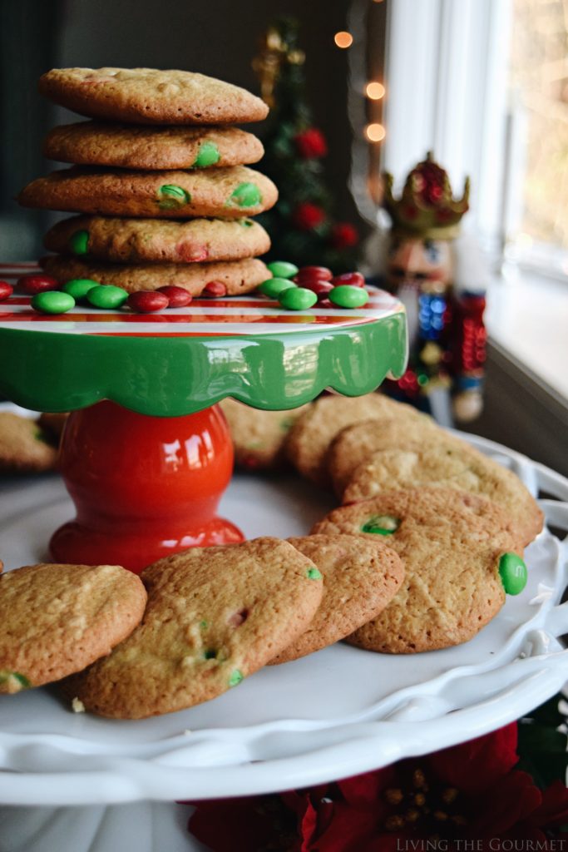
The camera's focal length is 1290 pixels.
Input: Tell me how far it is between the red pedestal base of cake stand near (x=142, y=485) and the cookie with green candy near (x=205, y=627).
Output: 7.3 cm
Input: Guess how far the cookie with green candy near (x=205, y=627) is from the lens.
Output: 36.7 cm
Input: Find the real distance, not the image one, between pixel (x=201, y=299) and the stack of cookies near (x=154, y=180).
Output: 4.0 cm
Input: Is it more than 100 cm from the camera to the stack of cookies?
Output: no
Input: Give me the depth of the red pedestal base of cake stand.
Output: 42.4 cm
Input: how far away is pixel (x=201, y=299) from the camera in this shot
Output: 40.8 cm
